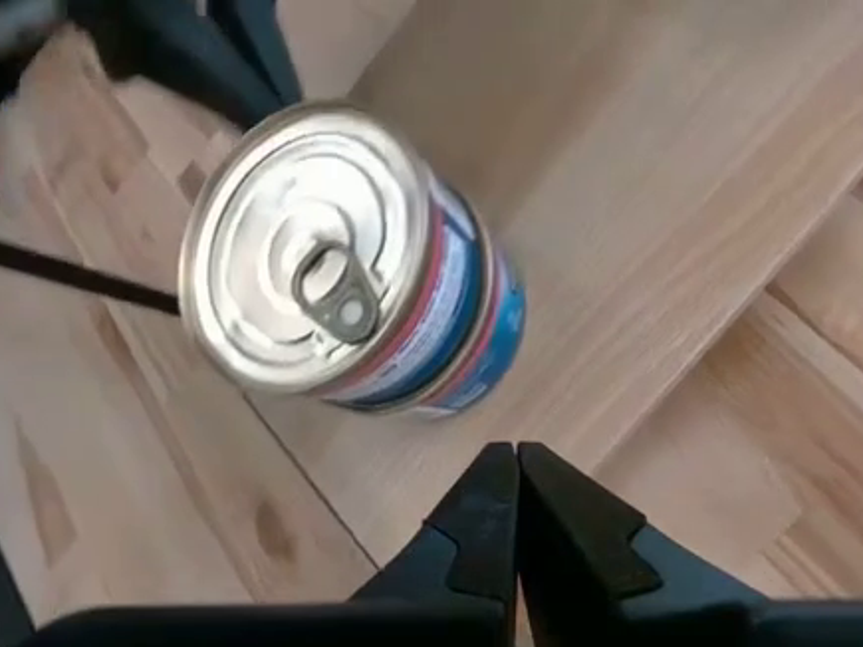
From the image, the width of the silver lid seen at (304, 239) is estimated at 82 millimeters.
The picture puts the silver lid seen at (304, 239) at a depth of 186 millimeters.
